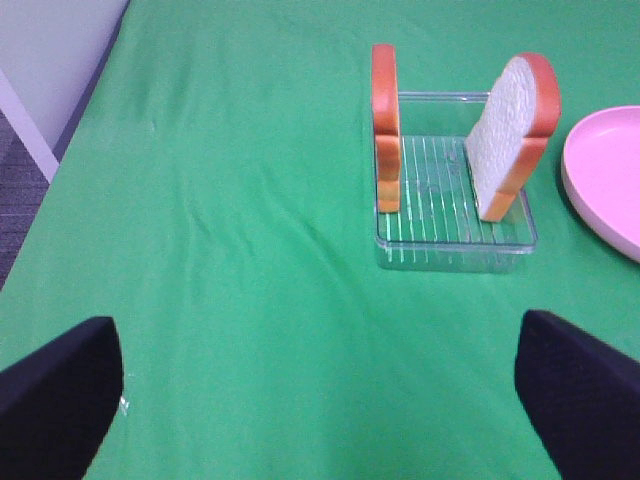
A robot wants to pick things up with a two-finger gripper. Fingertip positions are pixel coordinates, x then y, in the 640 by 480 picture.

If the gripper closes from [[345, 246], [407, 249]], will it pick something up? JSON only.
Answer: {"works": false, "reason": "off_balance"}

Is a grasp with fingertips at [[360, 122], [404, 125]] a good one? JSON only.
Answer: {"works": true}

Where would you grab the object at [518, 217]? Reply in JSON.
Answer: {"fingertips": [[352, 135], [417, 137]]}

